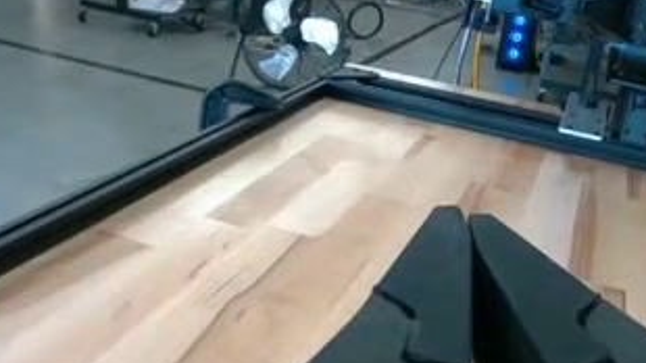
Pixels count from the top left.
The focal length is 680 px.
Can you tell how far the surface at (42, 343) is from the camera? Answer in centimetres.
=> 33
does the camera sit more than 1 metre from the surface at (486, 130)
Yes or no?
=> no
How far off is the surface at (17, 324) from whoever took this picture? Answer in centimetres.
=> 34
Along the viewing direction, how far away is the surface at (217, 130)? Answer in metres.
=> 0.53
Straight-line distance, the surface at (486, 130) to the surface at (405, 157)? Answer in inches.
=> 4
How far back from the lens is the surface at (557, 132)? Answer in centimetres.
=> 57
